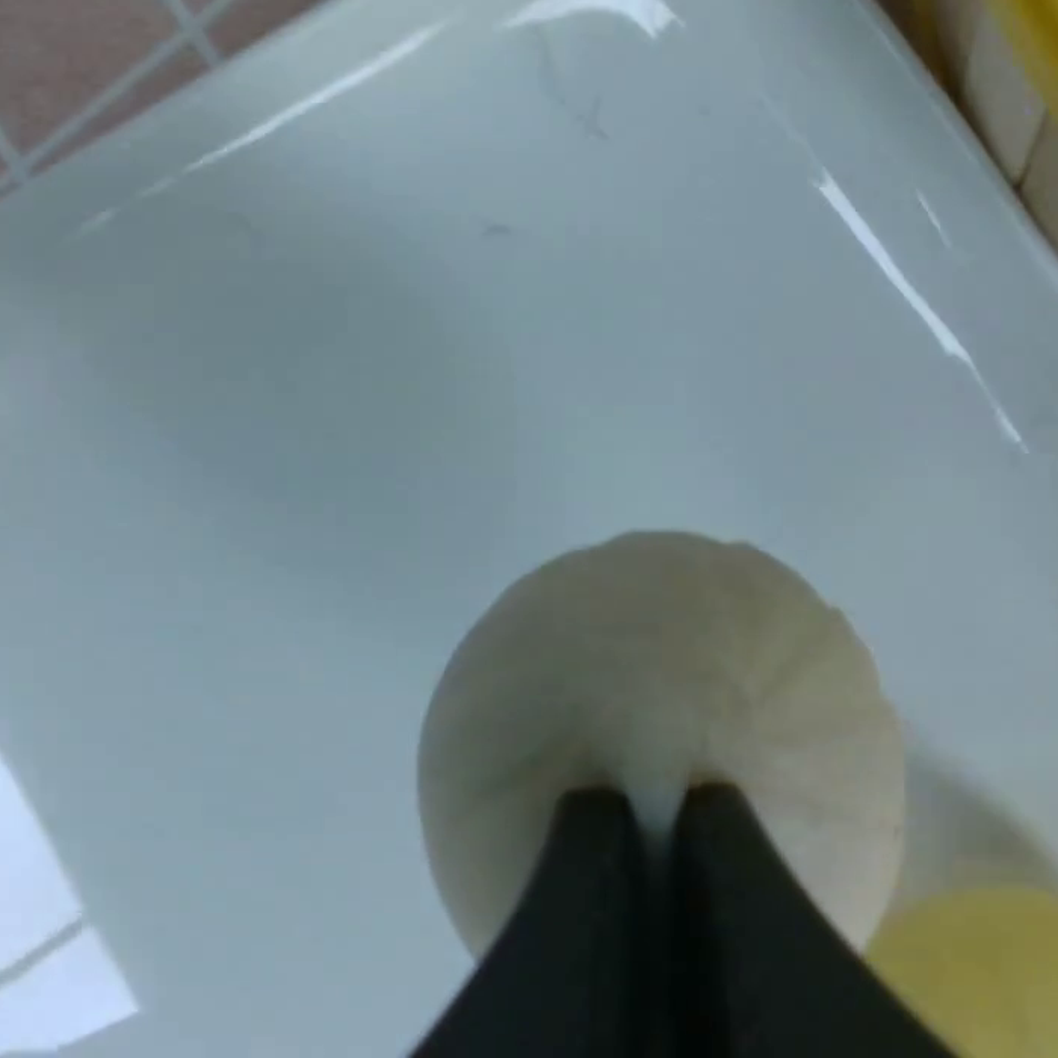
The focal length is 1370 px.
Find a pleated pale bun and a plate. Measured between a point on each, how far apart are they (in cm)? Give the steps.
Pleated pale bun: at (662, 670), depth ≈ 12.0 cm
Plate: at (561, 266), depth ≈ 23.7 cm
Offset across the image ≈ 6.0 cm
Depth offset = 23.7 − 12.0 = 11.7 cm
Distance = √(offset across the image² + depth offset²) = √(6.0² + 11.7²) = 13.1 cm
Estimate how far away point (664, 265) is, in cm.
23.3
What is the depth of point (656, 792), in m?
0.114
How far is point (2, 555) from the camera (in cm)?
24.7
